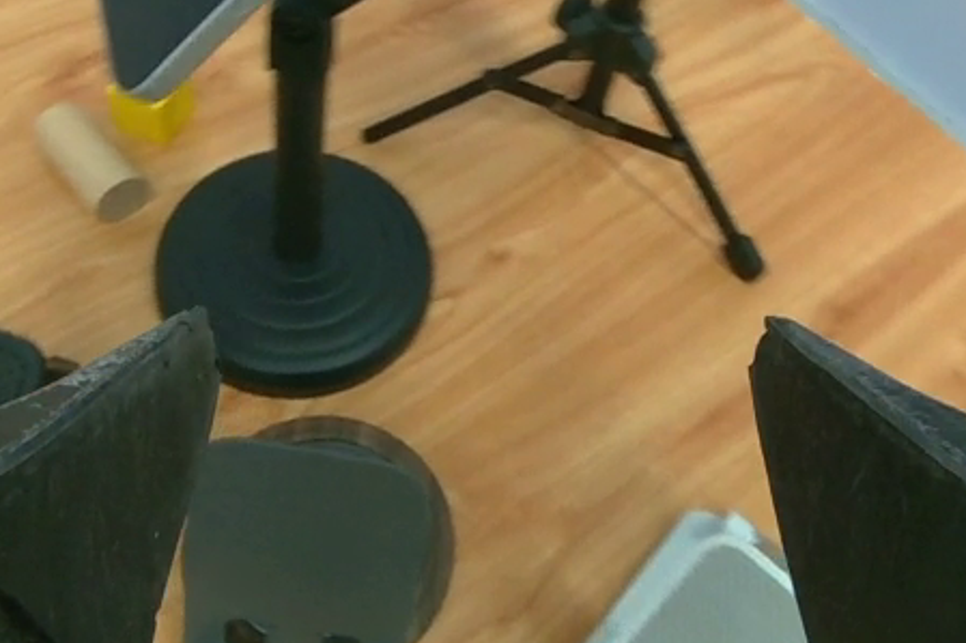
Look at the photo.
From fingertips to the black stand at 607,41, what's the distance? Reply in plain English.
It's 27.4 cm.

